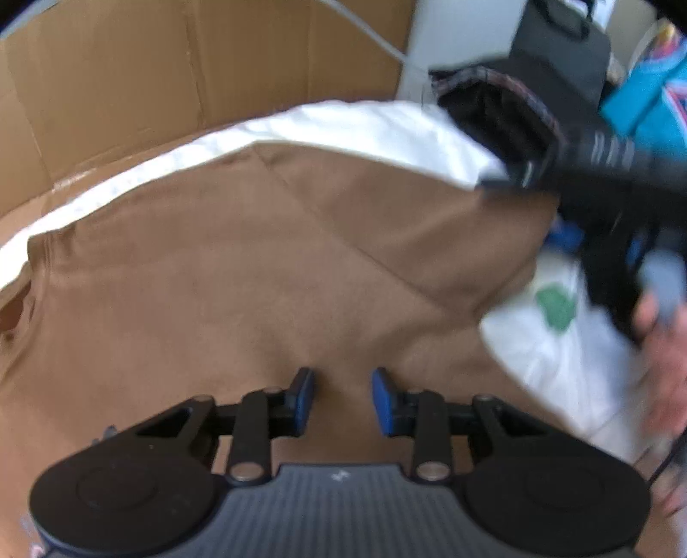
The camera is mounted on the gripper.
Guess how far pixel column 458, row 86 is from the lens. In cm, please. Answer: 22.7 cm.
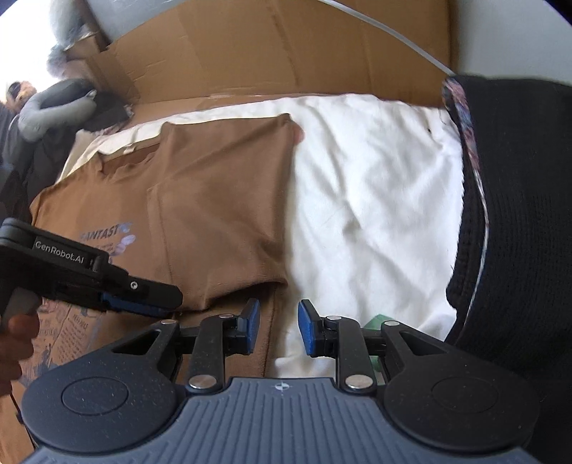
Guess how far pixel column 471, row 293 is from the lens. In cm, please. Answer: 9.1 cm.
